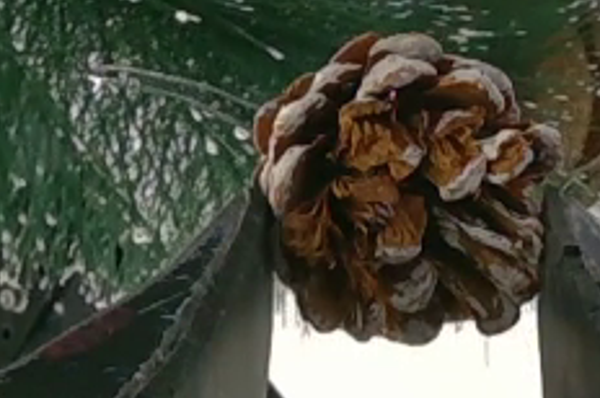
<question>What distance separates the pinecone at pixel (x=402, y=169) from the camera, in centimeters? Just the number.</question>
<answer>12.8</answer>
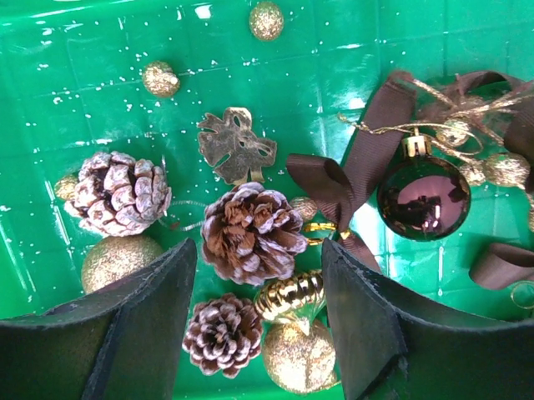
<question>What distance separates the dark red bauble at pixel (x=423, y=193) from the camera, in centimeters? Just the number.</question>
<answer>13.1</answer>
